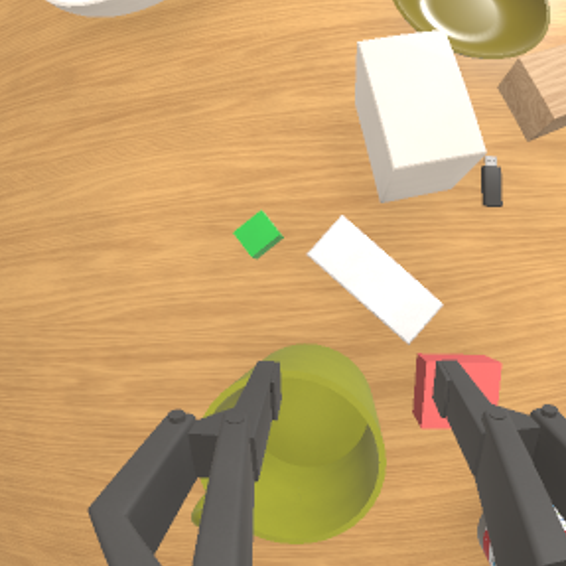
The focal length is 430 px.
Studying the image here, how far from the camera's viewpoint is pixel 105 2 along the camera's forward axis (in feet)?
0.749

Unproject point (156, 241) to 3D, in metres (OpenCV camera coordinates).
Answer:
(-0.083, -0.027, 0.277)

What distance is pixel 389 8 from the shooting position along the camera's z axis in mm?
258

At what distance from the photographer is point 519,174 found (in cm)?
24.4

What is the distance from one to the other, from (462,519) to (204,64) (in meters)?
0.360

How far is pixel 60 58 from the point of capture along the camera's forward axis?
29.6cm

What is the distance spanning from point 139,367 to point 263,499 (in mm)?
126

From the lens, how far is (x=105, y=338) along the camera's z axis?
282 millimetres

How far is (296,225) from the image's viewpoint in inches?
10.39

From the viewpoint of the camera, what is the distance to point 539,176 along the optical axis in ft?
0.793

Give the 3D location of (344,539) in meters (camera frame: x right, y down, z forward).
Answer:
(0.037, 0.173, 0.255)

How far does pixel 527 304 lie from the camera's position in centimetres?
24.2

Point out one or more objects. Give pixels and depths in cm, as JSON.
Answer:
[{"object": "box", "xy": [415, 115], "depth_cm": 18.1}, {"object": "block", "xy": [375, 279], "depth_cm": 23.9}, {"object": "plug", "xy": [492, 184], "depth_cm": 24.1}, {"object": "mug", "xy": [314, 448], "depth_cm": 25.6}]
